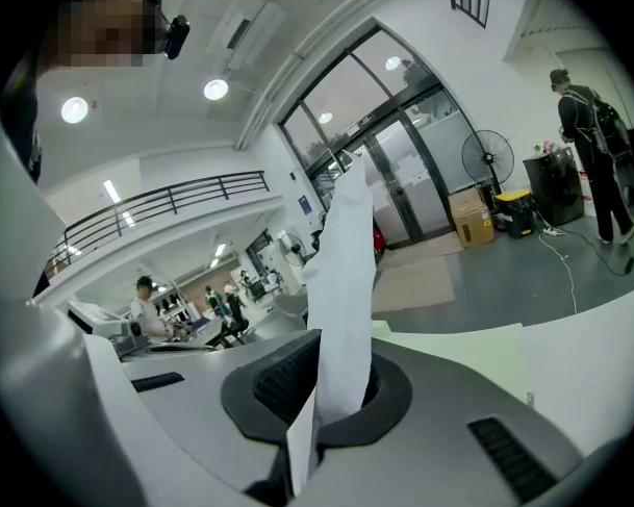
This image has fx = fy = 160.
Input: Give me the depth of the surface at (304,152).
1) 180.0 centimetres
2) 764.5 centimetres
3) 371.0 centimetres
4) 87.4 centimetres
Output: 3
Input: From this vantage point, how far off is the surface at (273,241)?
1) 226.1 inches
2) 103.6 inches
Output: 1
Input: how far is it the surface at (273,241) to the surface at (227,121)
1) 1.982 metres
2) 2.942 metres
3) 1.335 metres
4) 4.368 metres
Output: 4
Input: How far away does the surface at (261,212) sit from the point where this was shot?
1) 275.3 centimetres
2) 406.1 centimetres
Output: 2
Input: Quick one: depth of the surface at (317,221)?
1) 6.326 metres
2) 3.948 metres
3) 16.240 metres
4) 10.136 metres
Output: 2
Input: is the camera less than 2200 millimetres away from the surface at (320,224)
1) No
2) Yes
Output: 1
